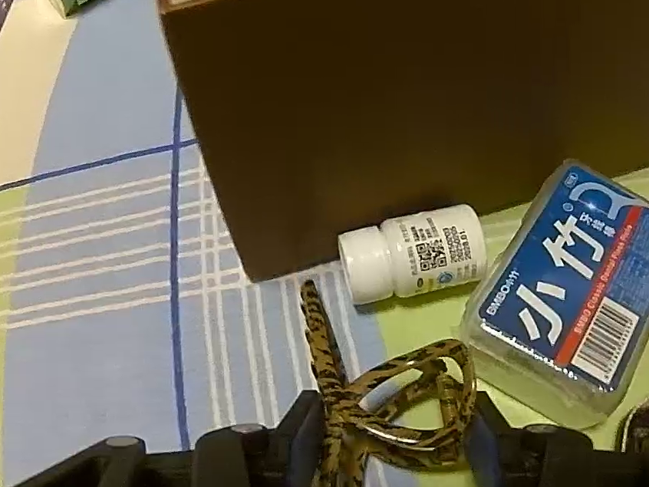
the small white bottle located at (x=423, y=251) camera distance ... 18 centimetres
